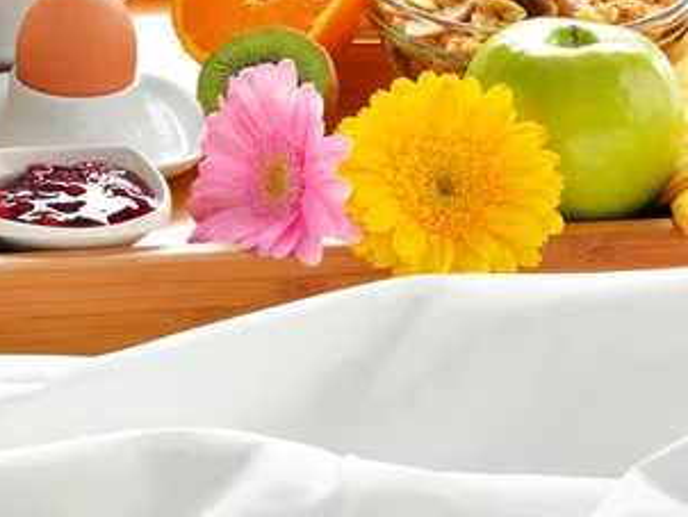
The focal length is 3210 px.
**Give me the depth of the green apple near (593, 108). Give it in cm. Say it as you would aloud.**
One hundred twenty-two centimetres.

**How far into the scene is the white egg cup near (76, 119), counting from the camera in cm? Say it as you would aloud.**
One hundred twenty-nine centimetres.

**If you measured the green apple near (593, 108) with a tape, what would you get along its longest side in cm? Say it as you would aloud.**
Eight centimetres.

